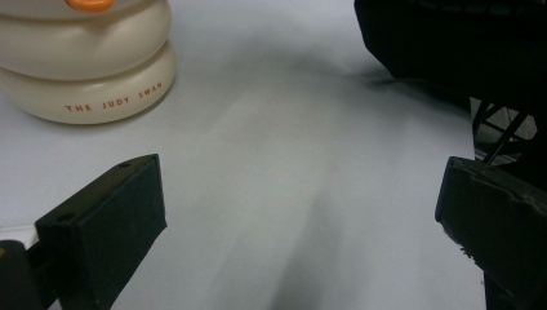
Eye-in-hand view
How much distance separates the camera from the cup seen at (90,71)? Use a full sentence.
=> In camera coordinates, the cup seen at (90,71) has a depth of 139 mm.
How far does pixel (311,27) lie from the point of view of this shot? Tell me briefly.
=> The z-distance from the camera to pixel (311,27) is 304 mm.
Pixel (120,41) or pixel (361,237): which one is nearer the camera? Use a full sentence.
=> Of pixel (120,41) and pixel (361,237), nearest the camera position is pixel (120,41).
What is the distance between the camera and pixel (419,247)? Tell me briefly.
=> The camera's distance to pixel (419,247) comes out to 163 mm.
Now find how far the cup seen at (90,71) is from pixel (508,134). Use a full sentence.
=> Pixel (508,134) and the cup seen at (90,71) sit about 1028 mm from each other.
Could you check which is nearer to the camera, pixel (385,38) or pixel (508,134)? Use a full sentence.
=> Between pixel (385,38) and pixel (508,134), the one that comes first in depth is pixel (385,38).
